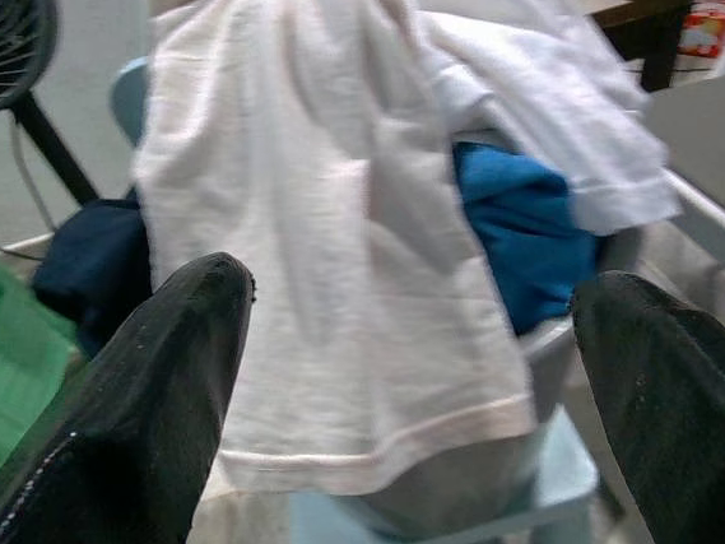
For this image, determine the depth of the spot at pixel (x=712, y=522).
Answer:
Approximately 0.062 m.
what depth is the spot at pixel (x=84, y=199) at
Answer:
The spot at pixel (x=84, y=199) sits about 0.870 m away.
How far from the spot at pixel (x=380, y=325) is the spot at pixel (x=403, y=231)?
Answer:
roughly 0.039 m
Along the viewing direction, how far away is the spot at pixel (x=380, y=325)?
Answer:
Estimated at 0.205 m.
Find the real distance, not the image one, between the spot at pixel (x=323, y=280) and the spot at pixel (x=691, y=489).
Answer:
Around 0.150 m.
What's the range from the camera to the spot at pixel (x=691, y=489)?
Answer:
Estimated at 0.066 m.
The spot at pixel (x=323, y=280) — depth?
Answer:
That's 0.202 m.
